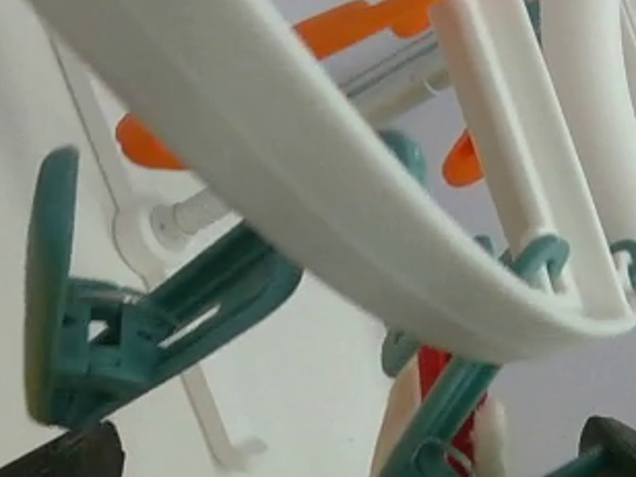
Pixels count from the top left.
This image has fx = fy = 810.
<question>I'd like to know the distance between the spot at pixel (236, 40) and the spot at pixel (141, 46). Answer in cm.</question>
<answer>0.8 cm</answer>
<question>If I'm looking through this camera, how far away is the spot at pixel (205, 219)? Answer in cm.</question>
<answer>58.8 cm</answer>
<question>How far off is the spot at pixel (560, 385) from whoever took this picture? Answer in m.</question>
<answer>0.820 m</answer>
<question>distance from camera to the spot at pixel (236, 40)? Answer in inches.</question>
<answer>2.9 in</answer>
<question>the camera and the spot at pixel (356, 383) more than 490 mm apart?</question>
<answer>yes</answer>
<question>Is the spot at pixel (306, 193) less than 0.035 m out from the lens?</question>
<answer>no</answer>
